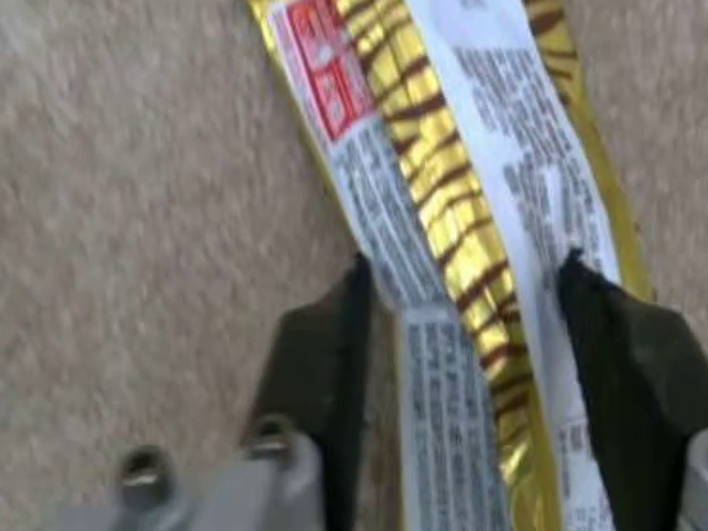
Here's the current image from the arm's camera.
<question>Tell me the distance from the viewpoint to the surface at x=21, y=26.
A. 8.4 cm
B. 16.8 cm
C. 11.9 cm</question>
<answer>B</answer>
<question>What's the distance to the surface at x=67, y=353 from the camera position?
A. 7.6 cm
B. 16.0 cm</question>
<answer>B</answer>
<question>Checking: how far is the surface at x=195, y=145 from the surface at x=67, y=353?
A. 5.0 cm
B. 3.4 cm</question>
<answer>A</answer>
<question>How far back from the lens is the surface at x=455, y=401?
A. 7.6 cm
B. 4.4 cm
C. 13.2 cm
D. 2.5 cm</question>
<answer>C</answer>
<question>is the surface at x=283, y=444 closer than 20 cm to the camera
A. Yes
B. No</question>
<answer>A</answer>
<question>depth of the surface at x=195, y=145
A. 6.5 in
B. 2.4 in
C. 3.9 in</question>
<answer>A</answer>
